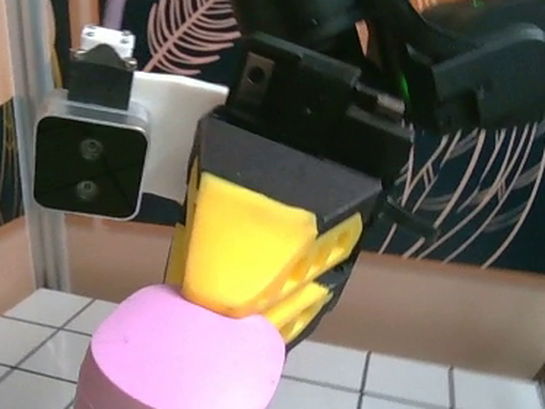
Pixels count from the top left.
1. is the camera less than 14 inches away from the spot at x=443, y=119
Yes.
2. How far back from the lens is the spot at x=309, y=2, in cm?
It's roughly 25.0 centimeters from the lens.
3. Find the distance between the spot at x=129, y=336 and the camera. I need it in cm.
It's roughly 12.7 centimeters from the lens.
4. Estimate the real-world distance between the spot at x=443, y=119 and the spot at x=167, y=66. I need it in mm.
Estimated: 574 millimeters.
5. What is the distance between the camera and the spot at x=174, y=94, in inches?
8.6 inches or so.
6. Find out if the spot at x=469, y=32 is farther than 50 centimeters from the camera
No.
